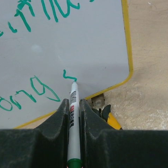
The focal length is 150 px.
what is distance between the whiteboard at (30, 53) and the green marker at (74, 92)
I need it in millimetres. about 62 millimetres
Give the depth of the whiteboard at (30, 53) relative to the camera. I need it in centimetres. about 15.4 centimetres
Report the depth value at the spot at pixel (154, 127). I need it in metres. about 0.216 metres
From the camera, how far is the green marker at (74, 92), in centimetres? about 17.0 centimetres
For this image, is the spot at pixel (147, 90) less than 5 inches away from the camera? no
